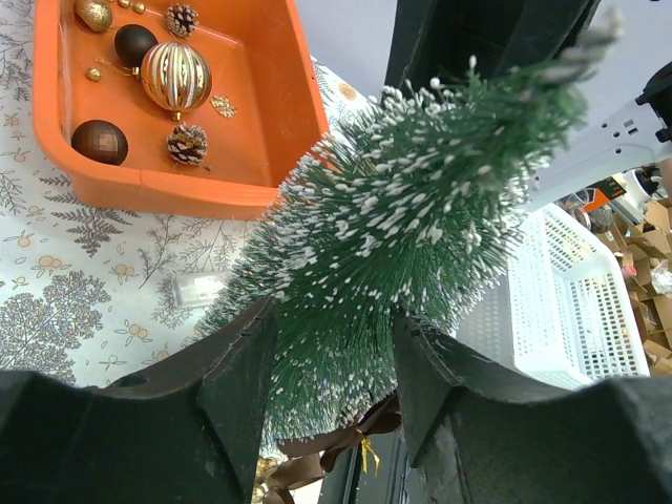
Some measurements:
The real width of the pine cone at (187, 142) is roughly 4.3 centimetres.
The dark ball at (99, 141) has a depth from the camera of 38.0 centimetres.
